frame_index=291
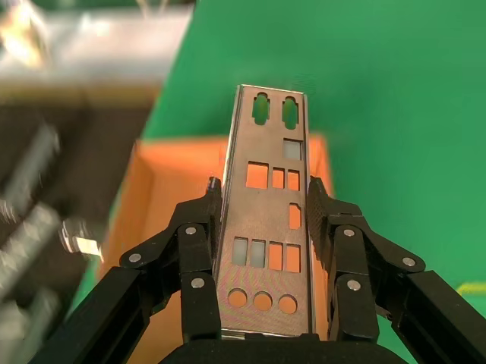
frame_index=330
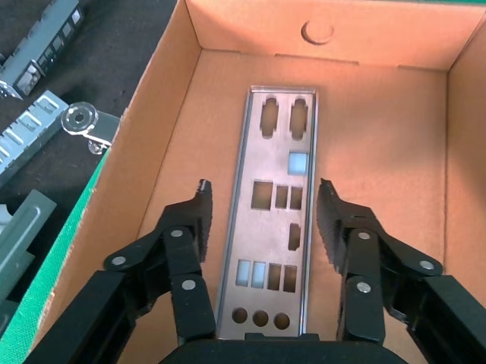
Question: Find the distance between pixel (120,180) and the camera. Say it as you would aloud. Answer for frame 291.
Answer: Four hundred seventy-seven millimetres.

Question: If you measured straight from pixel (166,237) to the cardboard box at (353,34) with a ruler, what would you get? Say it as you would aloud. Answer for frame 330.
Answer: Two hundred one millimetres.

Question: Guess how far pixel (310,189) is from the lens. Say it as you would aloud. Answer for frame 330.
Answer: Two hundred twenty-three millimetres.

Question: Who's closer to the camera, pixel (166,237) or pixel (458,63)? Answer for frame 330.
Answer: Pixel (166,237).

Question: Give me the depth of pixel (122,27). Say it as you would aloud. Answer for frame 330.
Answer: Four hundred millimetres.

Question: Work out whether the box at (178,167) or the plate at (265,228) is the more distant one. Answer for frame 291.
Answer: The box.

